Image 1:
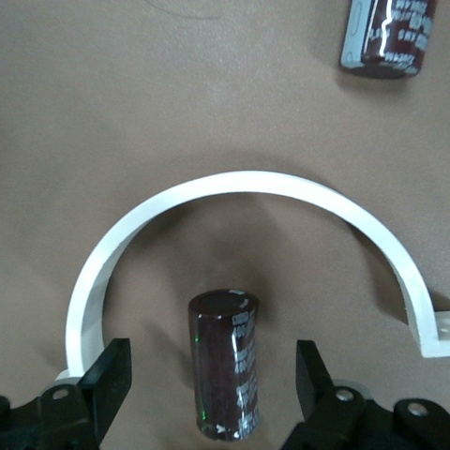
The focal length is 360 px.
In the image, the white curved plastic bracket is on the right.
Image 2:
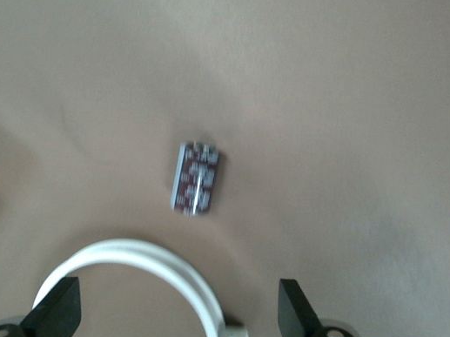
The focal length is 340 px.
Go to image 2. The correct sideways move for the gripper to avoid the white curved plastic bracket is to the right.
